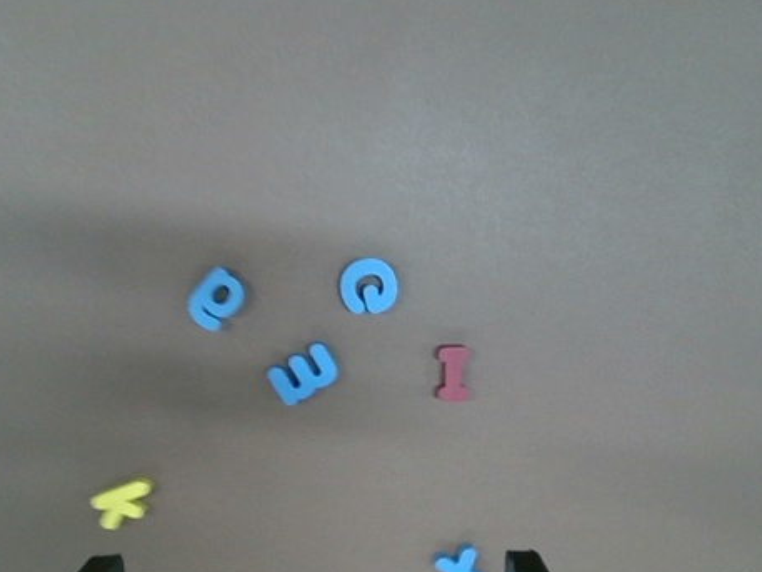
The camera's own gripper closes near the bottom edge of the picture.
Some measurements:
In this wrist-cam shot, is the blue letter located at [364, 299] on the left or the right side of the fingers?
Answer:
The blue letter located at [364, 299]? right.
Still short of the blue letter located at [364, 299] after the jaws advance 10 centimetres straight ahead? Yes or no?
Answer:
yes
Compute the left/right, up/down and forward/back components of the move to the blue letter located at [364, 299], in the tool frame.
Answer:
Move 1.6 centimetres to the right, 5.2 centimetres up and 20.7 centimetres forward.
